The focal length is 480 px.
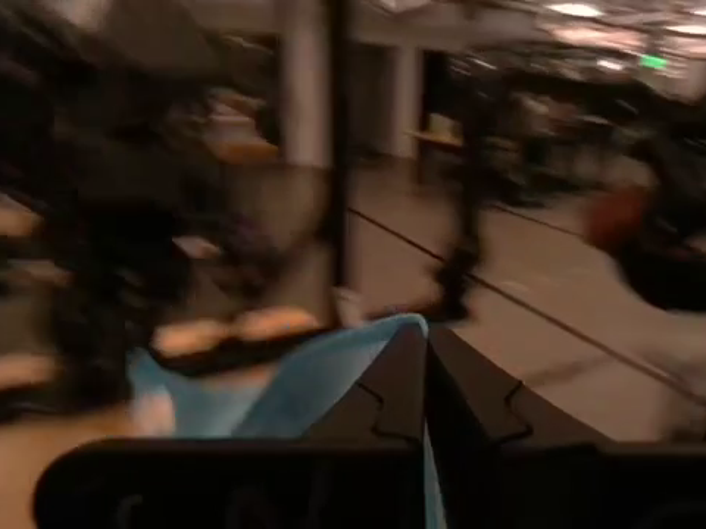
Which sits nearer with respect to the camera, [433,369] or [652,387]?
[433,369]

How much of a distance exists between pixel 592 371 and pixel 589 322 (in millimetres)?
511

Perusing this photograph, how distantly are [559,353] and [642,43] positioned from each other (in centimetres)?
277.0

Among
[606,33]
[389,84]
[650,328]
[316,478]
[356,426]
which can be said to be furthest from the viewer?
[389,84]

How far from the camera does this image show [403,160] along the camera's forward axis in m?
5.023

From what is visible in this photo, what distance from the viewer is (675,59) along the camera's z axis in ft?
11.485

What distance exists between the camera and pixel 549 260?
11.737 feet

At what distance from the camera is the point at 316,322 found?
828mm

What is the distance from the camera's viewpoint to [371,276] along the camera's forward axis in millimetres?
3075

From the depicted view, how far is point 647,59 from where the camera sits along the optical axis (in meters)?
3.569

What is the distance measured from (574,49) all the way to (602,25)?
0.846ft

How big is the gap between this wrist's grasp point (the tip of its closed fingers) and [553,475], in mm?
66

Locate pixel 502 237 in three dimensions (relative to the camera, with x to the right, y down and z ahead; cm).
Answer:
(130.7, -23.7, 408.7)

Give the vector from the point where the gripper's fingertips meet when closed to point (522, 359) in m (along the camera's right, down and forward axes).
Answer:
(0.832, 0.455, 2.211)

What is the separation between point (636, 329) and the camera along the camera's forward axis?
258.5cm

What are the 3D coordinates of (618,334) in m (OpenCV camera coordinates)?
(1.474, 0.388, 2.530)

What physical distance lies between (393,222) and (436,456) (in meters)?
3.897

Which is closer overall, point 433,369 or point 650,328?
point 433,369

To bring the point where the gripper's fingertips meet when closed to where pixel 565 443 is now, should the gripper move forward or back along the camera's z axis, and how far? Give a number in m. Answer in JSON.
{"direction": "back", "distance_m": 0.053}

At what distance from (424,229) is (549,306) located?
1241mm

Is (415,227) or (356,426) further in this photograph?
(415,227)

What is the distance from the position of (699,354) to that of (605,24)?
2.690 meters

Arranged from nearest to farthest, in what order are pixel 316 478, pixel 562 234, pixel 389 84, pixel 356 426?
pixel 316 478
pixel 356 426
pixel 562 234
pixel 389 84

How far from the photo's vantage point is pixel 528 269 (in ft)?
11.190

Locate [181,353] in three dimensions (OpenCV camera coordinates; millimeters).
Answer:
(-263, 137, 751)

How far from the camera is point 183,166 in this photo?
27.8cm

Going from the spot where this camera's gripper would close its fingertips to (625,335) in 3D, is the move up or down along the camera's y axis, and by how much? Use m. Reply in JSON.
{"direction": "down", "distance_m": 0.374}
